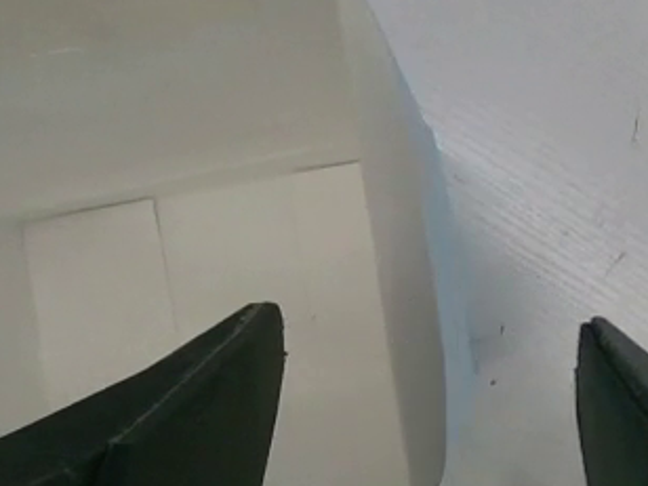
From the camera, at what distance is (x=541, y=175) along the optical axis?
0.387 m

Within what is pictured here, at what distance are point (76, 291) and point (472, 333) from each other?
195 mm

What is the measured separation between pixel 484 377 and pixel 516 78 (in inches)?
5.69

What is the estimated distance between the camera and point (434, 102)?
1.310 feet

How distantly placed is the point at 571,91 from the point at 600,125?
2.2cm

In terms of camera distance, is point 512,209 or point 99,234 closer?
point 512,209

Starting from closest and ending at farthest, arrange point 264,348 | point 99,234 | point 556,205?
point 264,348 < point 556,205 < point 99,234

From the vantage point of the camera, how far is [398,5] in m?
0.405

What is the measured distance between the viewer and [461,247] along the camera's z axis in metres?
0.393

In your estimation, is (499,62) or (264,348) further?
(499,62)

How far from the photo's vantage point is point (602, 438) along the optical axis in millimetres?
115

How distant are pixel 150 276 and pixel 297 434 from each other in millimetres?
106

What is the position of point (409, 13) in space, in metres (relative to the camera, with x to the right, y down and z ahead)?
(0.042, -0.113, 0.404)

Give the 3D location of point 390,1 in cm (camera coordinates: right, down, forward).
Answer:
(3.3, -11.9, 40.6)

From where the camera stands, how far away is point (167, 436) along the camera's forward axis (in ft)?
0.317

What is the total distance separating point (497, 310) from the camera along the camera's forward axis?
388mm

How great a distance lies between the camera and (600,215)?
0.380m

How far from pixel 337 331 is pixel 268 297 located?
0.038 m

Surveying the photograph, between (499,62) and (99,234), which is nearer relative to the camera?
(499,62)

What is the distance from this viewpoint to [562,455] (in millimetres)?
379

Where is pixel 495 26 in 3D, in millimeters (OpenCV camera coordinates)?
(84, -106, 394)

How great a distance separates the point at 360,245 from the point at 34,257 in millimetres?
162

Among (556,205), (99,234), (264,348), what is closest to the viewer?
(264,348)
